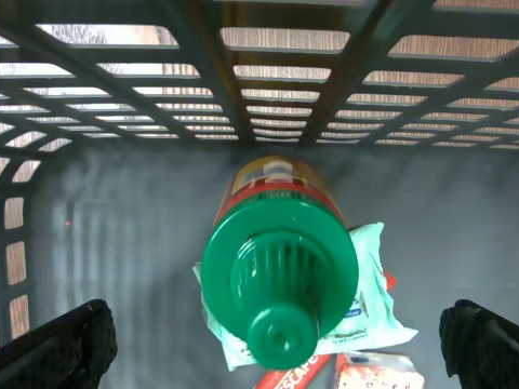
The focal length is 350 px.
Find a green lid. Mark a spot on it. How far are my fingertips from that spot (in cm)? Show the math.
Where the fingertips would meet: pixel (279, 319), depth ≈ 9.5 cm
Green lid: pixel (278, 266), depth ≈ 7.7 cm
Forward = object depth - fingertip depth = 7.7 - 9.5 = -1.8 cm
Right of the fingertips ≈ 0.0 cm
Down from the fingertips ≈ -1.8 cm
Distance = sqrt(forward^2 + right^2 + down^2) = sqrt((-1.8)^2 + 0.0^2 + (-1.8)^2) = 2.5 cm
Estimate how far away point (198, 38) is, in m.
0.08
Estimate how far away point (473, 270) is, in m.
0.25
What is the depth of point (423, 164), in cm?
23.6
